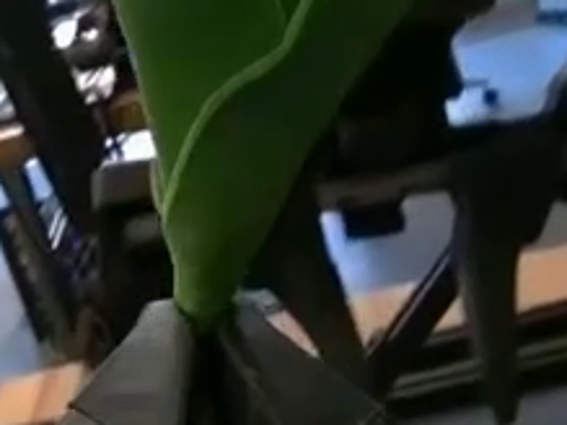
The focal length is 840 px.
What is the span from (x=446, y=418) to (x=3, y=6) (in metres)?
0.403

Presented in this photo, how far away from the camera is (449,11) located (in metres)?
0.242

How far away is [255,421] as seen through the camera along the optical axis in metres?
0.079

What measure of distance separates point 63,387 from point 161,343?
679 mm

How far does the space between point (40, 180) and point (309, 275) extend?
1.786m

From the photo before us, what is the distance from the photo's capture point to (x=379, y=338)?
0.601 meters

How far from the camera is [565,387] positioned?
0.602 m

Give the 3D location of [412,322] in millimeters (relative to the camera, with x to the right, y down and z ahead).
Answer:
(83, 74, 591)

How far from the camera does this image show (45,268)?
6.313 feet

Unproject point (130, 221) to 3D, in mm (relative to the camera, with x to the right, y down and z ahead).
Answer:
(-50, 3, 268)

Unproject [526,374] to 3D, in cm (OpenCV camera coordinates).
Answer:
(16.1, 11.0, 61.2)

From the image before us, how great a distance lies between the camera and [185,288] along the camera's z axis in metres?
0.100

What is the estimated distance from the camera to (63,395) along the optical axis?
0.717 metres

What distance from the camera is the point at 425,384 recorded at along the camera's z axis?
61.2 centimetres

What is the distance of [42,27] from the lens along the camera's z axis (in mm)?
534

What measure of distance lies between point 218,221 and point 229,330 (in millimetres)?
12
